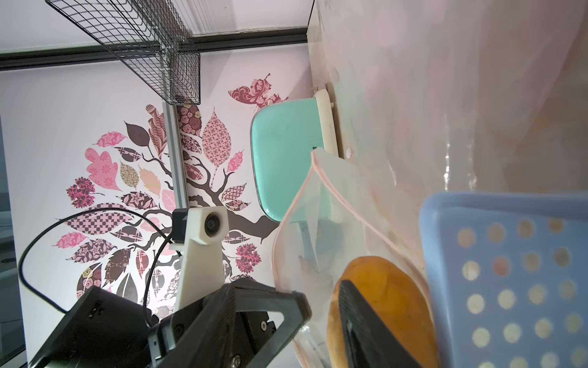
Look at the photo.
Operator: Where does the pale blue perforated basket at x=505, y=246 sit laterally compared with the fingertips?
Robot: right by 10.6 cm
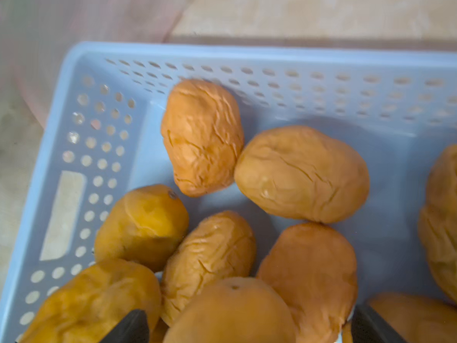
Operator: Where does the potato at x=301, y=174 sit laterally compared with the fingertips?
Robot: right by 3.1 cm
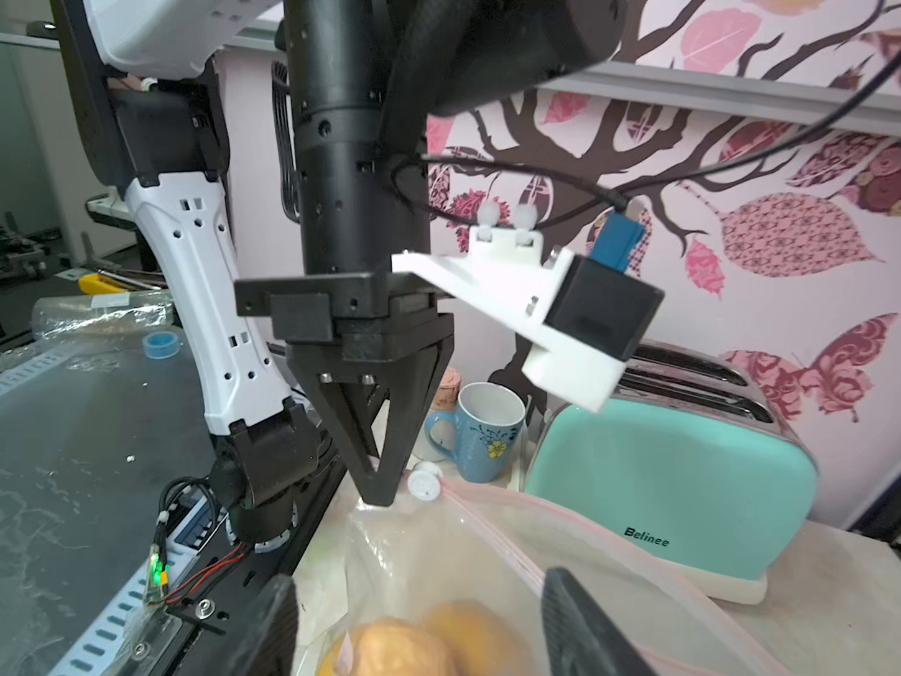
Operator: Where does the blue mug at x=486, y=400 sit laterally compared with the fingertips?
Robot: right by 8.1 cm
